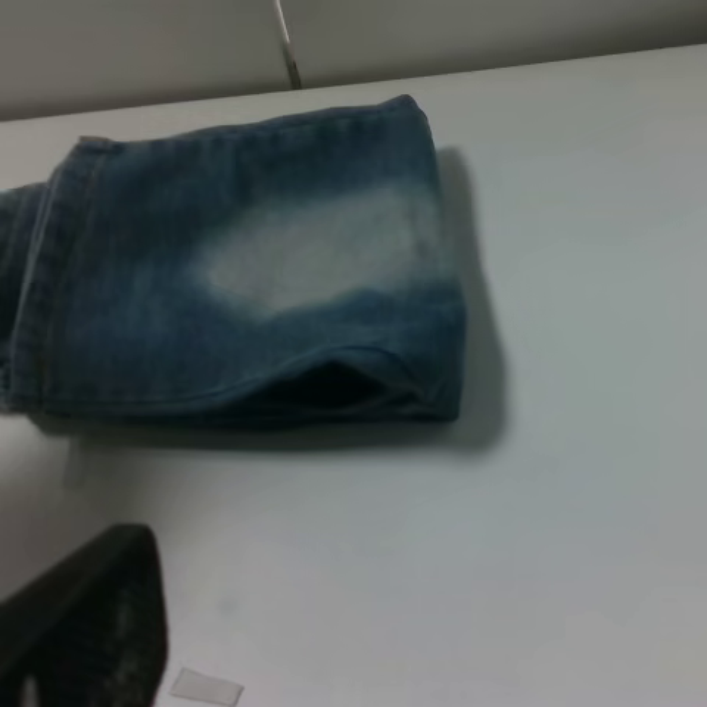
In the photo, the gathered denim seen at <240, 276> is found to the left of the gripper.
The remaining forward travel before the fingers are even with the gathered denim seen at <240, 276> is 38.2cm.
